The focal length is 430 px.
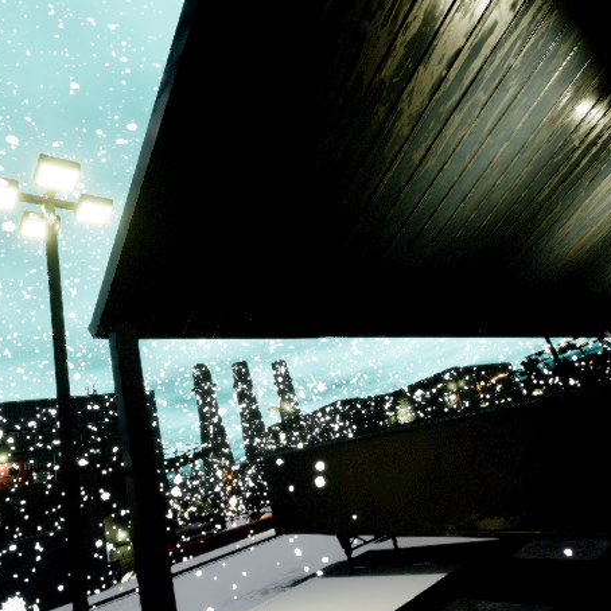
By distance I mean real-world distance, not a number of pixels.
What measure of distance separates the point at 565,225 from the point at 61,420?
35.0 ft

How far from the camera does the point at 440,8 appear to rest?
451cm

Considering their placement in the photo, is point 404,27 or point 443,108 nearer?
point 404,27

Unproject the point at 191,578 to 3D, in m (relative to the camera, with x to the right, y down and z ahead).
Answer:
(-6.26, 15.00, 23.04)

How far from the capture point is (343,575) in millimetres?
13074

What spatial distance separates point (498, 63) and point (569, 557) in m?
11.9

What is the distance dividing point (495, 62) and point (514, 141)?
5.09ft

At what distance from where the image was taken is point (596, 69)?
6.37m

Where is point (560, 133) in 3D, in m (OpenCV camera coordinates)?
(4.07, -2.72, 7.00)

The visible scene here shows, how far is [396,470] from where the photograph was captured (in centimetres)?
1170

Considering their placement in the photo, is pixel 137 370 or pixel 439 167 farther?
pixel 439 167

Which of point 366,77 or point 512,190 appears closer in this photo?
point 366,77

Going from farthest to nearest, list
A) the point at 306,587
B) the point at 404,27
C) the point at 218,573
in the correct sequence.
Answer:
the point at 218,573 > the point at 306,587 > the point at 404,27

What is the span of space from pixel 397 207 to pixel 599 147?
178 inches

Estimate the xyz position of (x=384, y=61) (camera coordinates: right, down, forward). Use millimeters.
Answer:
(817, -2531, 4590)

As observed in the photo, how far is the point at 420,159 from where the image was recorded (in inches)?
229

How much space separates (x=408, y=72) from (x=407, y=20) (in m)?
0.51

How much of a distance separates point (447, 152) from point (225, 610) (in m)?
15.5

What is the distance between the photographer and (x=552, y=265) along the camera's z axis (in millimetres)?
10527

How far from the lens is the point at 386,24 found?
434 centimetres

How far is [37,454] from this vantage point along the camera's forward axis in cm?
3413

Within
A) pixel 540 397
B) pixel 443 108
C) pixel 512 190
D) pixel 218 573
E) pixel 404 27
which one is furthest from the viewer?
pixel 218 573

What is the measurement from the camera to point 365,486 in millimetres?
12469
